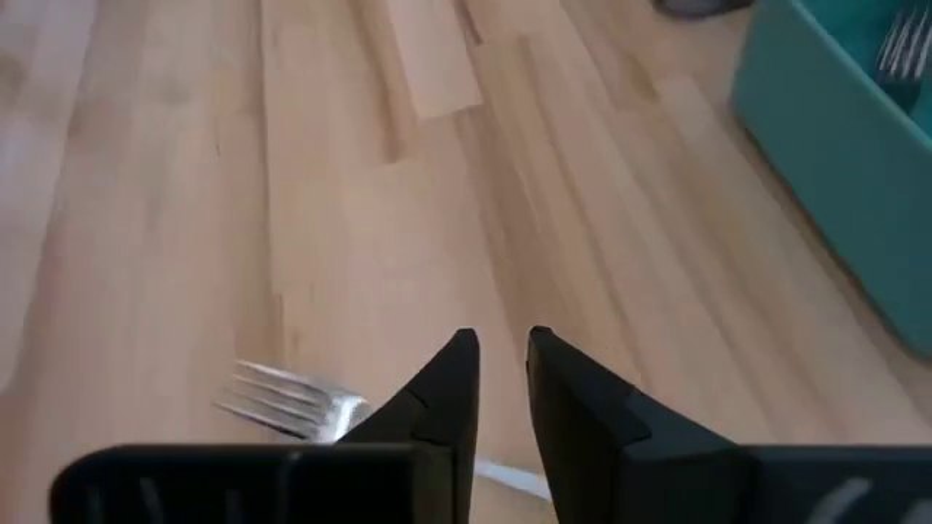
(1) what's the in-plane offset to the silver-tined fork @ (302, 406) from the tool tip's line
(in inches)
Solution: left 3, down 3
(2) what's the in-plane offset to the teal bin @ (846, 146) from the tool tip's line
(in inches)
Solution: right 5, up 1
(3) Please report the distance between the lens and the teal bin. (in inches)
Solution: 7
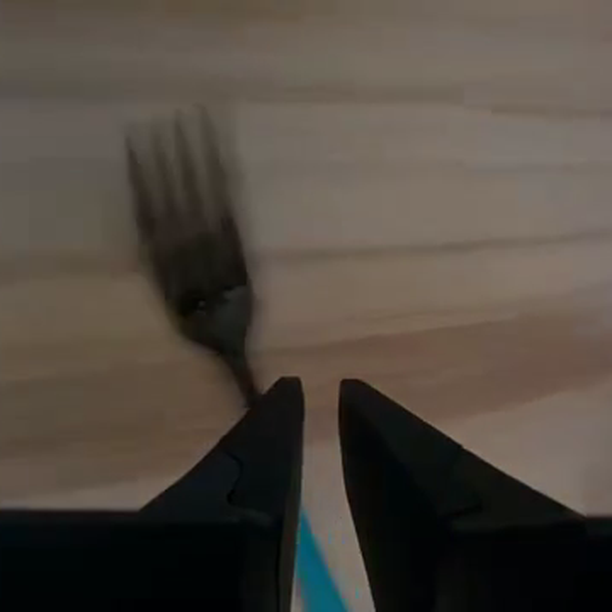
(4) Please report the distance between the lens and the silver-tined fork @ (181, 181). (in inches)
Solution: 5
